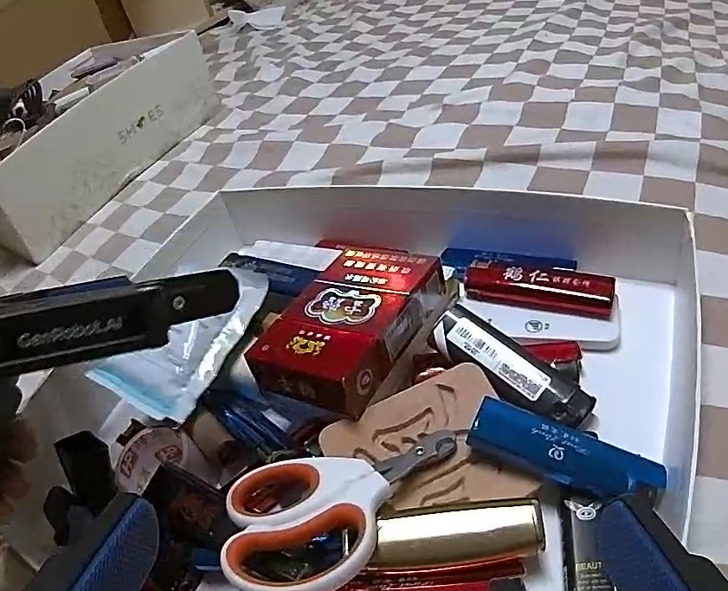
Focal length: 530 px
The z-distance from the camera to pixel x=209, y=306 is 212 mm.
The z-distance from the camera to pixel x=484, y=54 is 558 mm.
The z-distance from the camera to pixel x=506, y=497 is 182 mm.
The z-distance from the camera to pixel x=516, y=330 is 256 mm.
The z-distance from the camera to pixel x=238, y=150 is 521 mm.
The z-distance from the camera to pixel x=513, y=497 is 176 mm.
